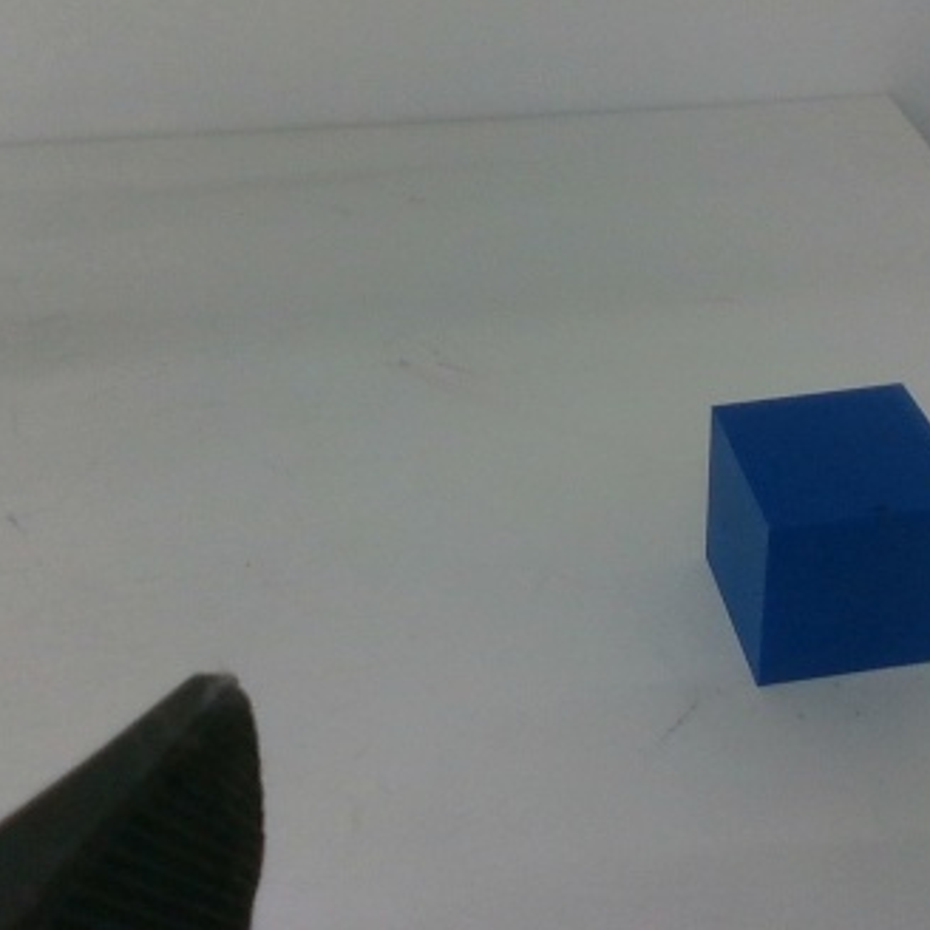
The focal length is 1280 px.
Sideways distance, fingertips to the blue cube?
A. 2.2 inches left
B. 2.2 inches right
B
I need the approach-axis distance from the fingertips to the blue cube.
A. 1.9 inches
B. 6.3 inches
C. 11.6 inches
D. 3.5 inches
B
